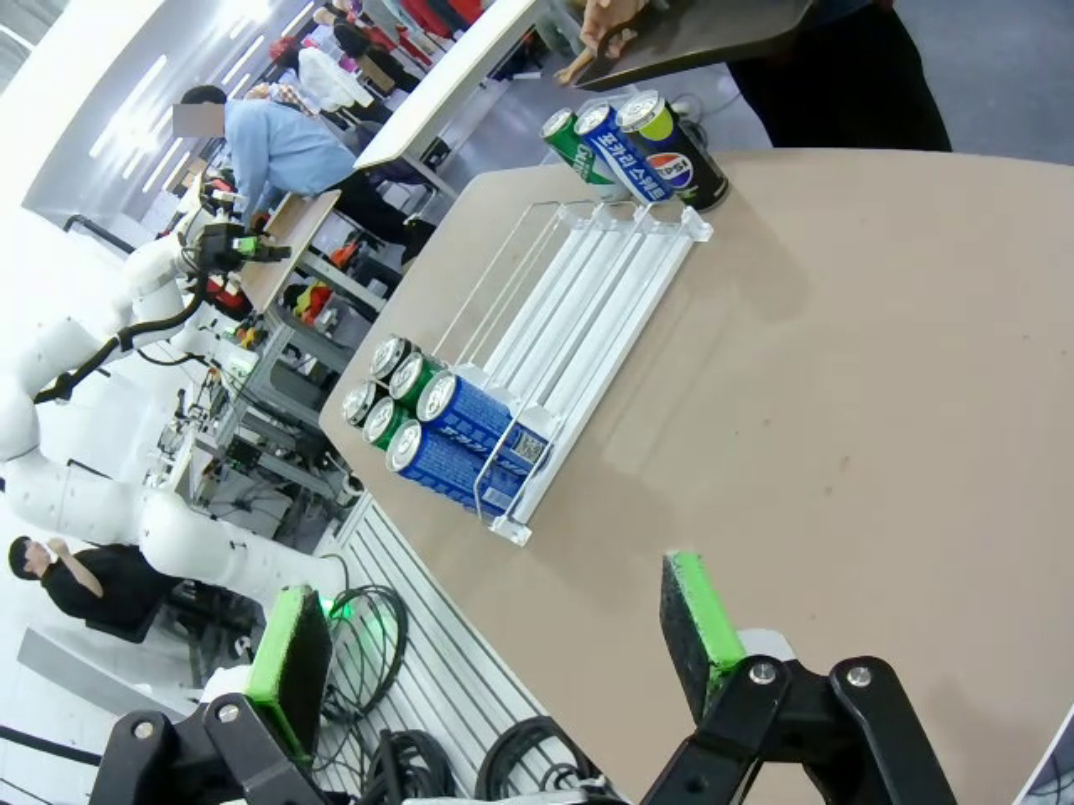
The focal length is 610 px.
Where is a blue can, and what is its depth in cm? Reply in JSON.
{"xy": [457, 410], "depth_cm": 53.1}
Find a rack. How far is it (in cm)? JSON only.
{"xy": [579, 275], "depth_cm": 72.4}
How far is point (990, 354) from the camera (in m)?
0.343
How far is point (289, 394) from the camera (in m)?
2.719
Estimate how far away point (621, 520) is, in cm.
51.5
